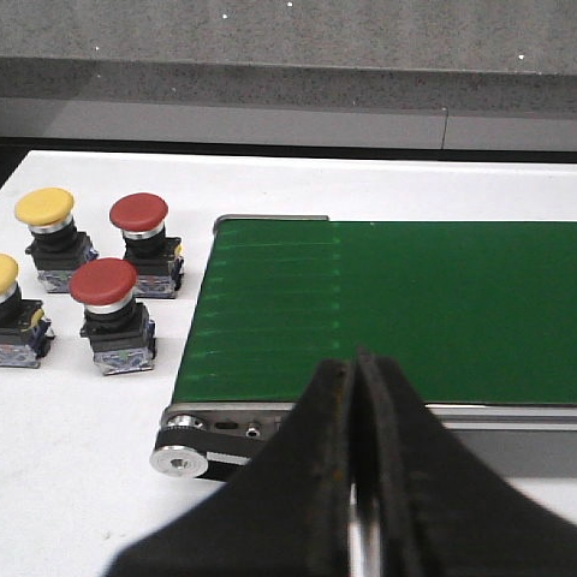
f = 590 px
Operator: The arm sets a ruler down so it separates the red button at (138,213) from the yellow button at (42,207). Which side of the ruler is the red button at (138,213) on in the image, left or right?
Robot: right
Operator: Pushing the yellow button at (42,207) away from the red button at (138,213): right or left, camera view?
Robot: left
